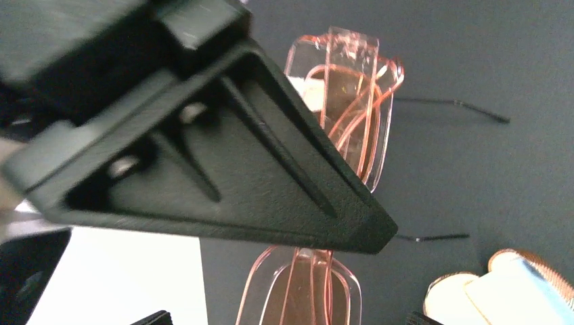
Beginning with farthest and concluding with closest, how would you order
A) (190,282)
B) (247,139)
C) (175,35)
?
(190,282)
(247,139)
(175,35)

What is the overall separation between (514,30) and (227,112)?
0.937 ft

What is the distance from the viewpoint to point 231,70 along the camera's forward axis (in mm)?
80

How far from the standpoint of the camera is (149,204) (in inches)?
3.05

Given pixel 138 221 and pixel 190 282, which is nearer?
pixel 138 221

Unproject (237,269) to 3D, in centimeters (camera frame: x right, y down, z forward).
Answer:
(-8.8, 17.7, 50.0)

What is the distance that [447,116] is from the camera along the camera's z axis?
281mm

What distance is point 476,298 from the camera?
0.231 metres

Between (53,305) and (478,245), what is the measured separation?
1.861ft

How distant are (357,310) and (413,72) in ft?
0.875

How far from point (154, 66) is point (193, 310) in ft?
1.945

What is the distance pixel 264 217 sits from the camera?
8.6 cm

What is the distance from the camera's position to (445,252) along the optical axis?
0.879ft

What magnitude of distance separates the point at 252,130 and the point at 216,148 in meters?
0.012

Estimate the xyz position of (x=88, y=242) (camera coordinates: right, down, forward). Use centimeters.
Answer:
(-34.4, 13.2, 50.0)

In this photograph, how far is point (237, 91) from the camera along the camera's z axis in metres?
0.080

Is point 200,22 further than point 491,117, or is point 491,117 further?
point 491,117

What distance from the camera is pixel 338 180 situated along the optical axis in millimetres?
92

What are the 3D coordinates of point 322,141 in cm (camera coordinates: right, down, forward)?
(1.0, -0.7, 8.9)

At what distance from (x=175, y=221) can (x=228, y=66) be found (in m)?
0.043

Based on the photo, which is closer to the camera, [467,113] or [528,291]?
[528,291]

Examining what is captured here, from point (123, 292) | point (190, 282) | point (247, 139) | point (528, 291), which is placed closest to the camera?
point (247, 139)

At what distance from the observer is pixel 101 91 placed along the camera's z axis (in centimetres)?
6.5
